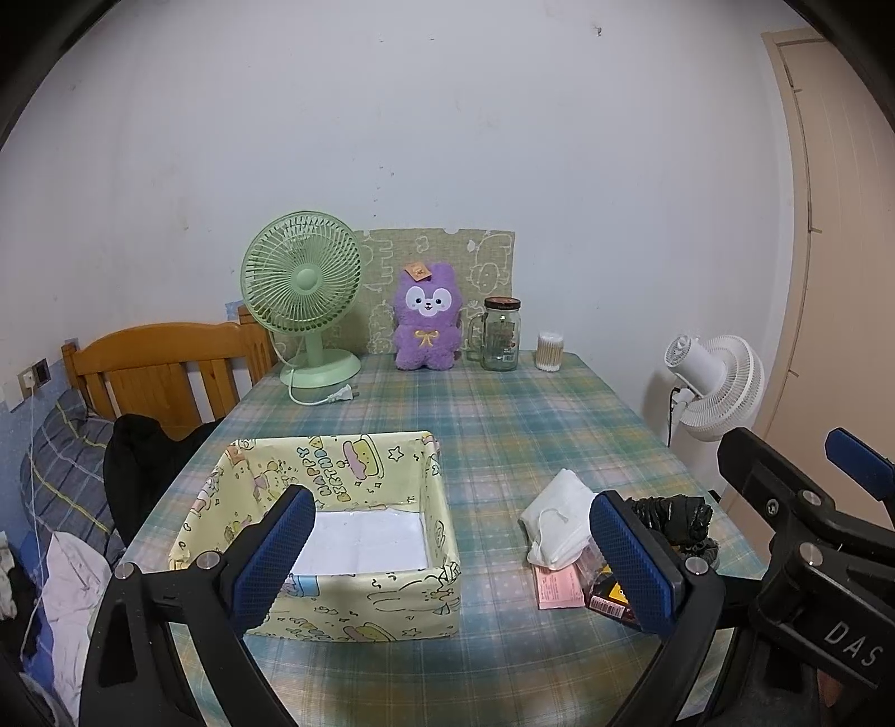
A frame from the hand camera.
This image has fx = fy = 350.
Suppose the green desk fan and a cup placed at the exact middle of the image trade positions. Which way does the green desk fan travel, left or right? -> Right.
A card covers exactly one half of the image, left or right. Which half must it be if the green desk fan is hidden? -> Left.
